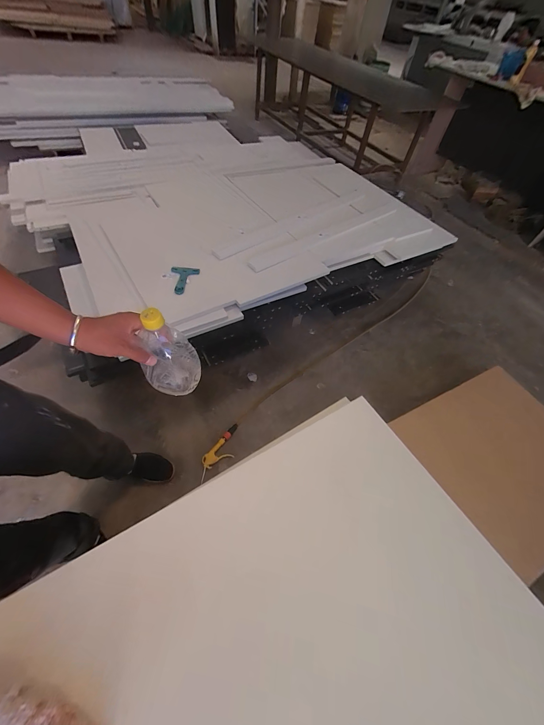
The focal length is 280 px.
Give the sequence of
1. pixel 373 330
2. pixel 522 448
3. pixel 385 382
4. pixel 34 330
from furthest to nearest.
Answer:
pixel 373 330 → pixel 385 382 → pixel 522 448 → pixel 34 330

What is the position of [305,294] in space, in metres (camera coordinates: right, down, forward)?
(0.139, -0.281, 1.142)

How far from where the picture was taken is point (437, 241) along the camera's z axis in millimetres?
1310

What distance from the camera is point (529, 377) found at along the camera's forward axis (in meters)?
1.49

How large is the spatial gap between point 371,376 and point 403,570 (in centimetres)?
94.3

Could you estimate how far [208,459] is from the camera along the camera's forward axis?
1.08 m

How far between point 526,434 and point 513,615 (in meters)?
0.83

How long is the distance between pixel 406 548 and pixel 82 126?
2950 mm

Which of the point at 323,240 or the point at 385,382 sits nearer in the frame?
the point at 323,240

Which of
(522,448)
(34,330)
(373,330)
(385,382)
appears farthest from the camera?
(373,330)

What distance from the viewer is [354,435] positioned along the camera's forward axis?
0.70 m

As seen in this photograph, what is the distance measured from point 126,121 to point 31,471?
2489mm

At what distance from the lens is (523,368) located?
5.004ft

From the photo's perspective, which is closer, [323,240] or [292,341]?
[323,240]

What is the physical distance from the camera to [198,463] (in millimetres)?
1091

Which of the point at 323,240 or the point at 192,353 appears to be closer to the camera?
the point at 192,353

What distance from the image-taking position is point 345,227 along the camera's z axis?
4.148ft

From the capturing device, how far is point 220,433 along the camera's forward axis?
1160 millimetres

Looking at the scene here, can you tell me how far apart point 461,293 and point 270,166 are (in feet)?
4.91

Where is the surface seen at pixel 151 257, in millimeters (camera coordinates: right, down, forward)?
(-461, -398, 1056)

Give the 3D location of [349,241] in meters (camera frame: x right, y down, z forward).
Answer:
(0.340, -0.533, 1.223)

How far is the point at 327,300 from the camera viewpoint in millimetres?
1319

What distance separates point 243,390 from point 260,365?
0.16 metres
